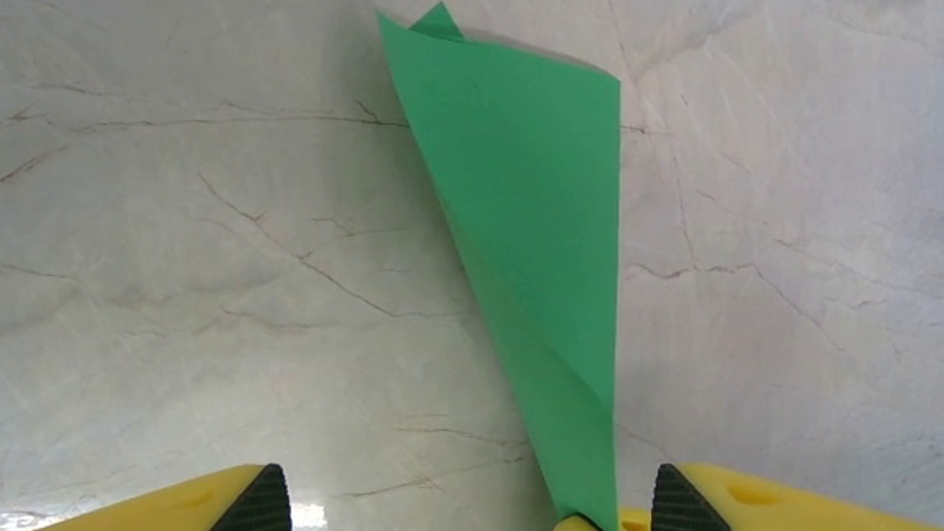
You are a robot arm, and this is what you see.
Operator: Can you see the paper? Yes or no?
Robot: Yes
